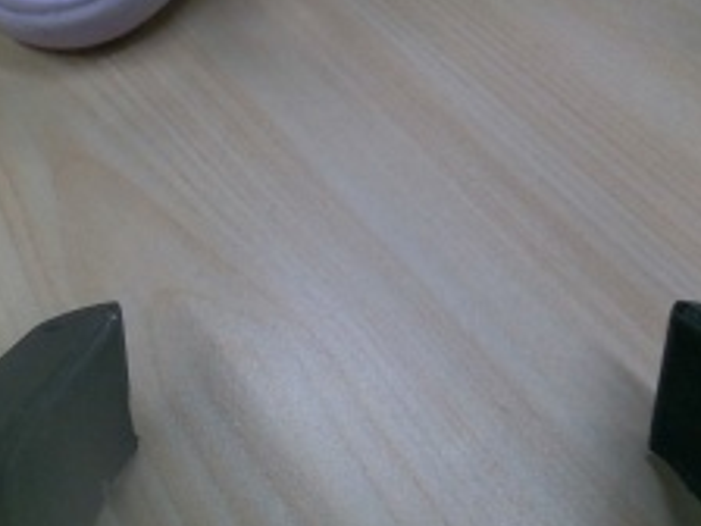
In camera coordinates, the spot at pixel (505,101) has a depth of 14.0 cm.
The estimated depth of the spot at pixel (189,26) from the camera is 15.1 cm.
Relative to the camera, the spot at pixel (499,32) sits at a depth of 15.0 cm.
